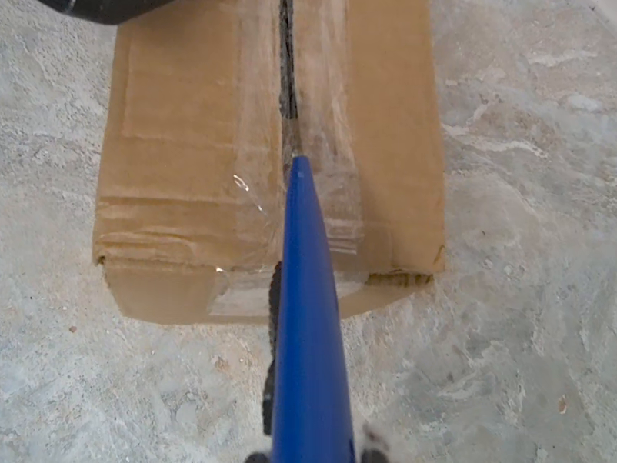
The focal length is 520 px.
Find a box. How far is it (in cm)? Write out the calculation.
Pixel: (278, 67)
Edge pixels: (113, 80), (433, 75)
Size in the image = √((433 − 113)² + (80 − 75)²) = 320 px
True size ≈ 12.5 cm
Depth = focal length × true size ÷ size in the image = 520 × 12.5 ÷ 320 = 20.3 cm
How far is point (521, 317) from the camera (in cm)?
37.6
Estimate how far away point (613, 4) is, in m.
0.504
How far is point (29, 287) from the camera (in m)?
0.299
